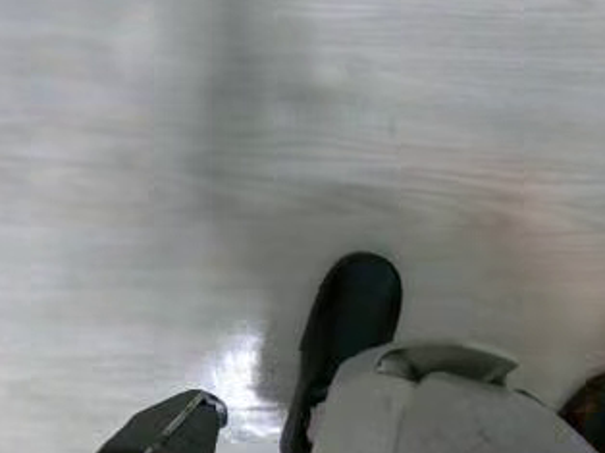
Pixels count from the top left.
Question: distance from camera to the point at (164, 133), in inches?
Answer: approximately 25 in

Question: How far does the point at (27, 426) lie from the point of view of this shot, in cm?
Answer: approximately 66 cm

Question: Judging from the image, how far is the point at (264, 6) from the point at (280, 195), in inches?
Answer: approximately 6 in

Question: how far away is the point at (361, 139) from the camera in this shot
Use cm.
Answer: approximately 65 cm

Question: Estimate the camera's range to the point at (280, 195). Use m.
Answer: approximately 0.65 m

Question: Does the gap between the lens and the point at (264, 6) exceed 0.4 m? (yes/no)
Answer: yes

